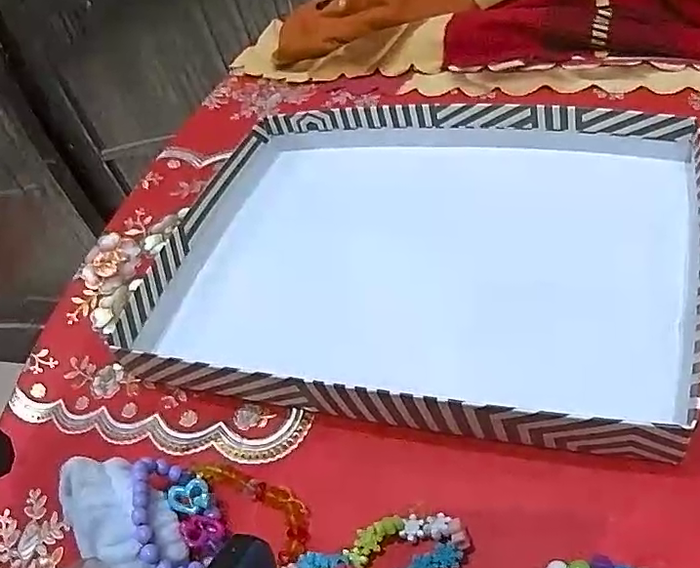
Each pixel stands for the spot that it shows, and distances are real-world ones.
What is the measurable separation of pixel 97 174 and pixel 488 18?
1049 mm

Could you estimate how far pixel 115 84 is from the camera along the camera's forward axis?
1080 millimetres

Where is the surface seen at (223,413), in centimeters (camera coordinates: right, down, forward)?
(-7.4, 7.0, 33.4)

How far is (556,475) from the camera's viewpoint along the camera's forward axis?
0.800 feet

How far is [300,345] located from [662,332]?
198 millimetres

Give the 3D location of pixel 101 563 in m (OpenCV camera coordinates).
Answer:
(-0.123, 0.119, 0.242)

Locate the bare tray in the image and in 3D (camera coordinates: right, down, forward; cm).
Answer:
(512,426), at (6.8, 6.0, 24.4)

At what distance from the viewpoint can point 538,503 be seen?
23.9cm

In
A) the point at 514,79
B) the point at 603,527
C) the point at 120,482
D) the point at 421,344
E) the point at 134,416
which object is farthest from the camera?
the point at 514,79

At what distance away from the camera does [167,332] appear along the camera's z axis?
392 mm

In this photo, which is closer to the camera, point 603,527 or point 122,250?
point 603,527

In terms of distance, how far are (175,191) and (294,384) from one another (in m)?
0.30

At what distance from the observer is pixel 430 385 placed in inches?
11.68

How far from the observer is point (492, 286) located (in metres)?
0.33

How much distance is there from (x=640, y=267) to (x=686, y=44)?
0.889ft

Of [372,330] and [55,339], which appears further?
[55,339]

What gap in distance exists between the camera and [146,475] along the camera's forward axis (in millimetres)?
284

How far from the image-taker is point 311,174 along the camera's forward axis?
0.46 m
